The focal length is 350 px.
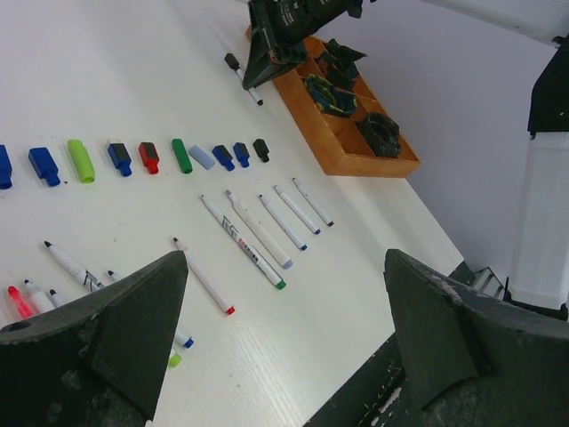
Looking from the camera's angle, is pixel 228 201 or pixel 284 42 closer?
pixel 228 201

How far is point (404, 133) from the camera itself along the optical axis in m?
0.795

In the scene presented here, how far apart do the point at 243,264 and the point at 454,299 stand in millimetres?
283

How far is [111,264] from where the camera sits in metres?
0.277

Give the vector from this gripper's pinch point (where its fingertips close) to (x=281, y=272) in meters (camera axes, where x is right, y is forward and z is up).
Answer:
(-0.007, 0.233, -0.046)

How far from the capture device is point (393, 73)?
0.787 m

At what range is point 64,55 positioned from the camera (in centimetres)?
36.8

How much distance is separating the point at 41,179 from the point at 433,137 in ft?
2.347

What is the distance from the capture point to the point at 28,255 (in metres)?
0.246

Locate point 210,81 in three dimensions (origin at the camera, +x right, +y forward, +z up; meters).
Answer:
(-0.117, 0.505, 0.192)

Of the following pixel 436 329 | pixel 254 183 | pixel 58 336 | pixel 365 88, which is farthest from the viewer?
pixel 365 88

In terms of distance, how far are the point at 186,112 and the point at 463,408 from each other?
43.0 centimetres

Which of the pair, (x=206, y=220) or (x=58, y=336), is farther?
(x=206, y=220)

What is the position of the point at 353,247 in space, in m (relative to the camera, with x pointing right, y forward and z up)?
(0.089, 0.487, -0.049)

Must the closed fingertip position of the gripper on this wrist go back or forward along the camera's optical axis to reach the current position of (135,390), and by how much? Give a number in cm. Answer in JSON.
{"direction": "back", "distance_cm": 5.2}

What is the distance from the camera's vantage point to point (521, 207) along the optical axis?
380mm

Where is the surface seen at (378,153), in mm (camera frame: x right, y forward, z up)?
(151, 594, 102)

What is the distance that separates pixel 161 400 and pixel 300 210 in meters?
0.271

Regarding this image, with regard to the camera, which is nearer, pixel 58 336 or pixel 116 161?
pixel 58 336

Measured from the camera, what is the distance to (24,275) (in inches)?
9.37

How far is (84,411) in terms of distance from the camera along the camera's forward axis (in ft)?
0.245

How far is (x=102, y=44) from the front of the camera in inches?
16.30

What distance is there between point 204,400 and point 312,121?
1.412ft

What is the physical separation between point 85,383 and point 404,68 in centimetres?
83.9

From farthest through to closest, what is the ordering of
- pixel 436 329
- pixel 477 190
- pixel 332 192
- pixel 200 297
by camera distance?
pixel 477 190 → pixel 332 192 → pixel 200 297 → pixel 436 329

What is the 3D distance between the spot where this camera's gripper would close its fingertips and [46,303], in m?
0.186

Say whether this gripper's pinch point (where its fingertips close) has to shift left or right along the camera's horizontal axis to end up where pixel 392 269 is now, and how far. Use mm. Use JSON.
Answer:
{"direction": "right", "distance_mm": 43}
